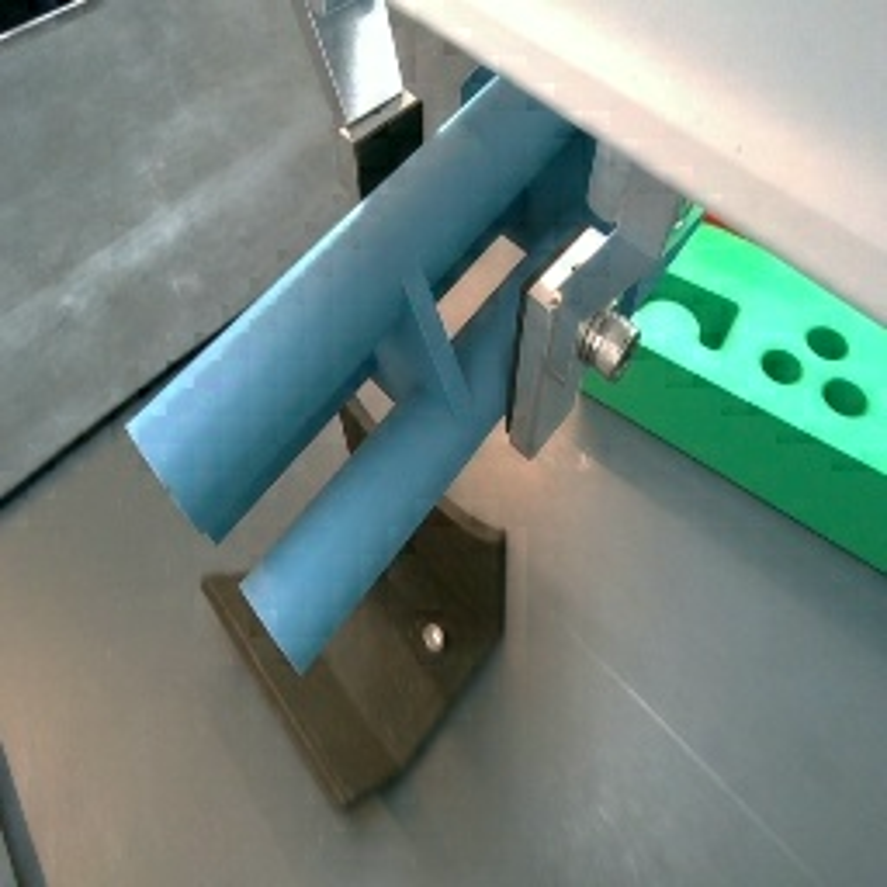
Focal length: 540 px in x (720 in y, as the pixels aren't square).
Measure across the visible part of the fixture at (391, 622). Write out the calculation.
Physical size: about 11.8 cm
Opposite edges: (270, 697), (504, 554)
Size in pixels = sqrt((504 - 270)^2 + (697 - 554)^2) = 274 px
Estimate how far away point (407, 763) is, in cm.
25.9
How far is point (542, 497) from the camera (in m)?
0.332
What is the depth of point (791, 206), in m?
0.059
